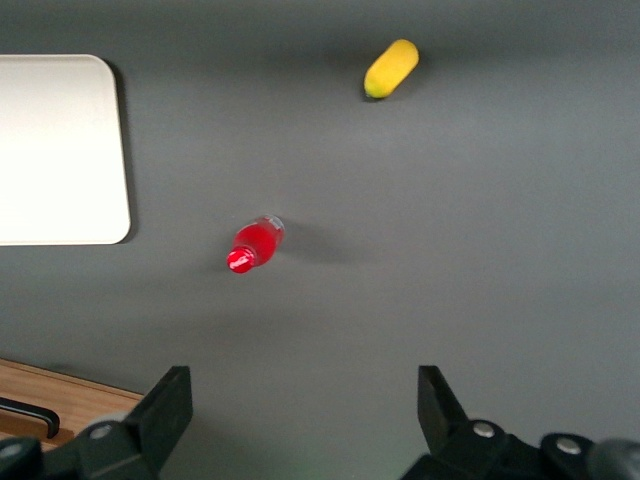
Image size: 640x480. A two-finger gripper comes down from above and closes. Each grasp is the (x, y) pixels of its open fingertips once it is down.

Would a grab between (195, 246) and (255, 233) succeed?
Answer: No

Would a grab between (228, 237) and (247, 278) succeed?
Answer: Yes

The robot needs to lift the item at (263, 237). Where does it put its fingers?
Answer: [[239, 227], [260, 280]]

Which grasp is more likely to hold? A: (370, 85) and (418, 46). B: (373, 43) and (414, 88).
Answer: B

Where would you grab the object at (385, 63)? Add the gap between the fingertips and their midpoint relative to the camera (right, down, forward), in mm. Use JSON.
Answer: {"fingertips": [[374, 53], [405, 87]], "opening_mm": 62, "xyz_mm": [89, -232, 524]}

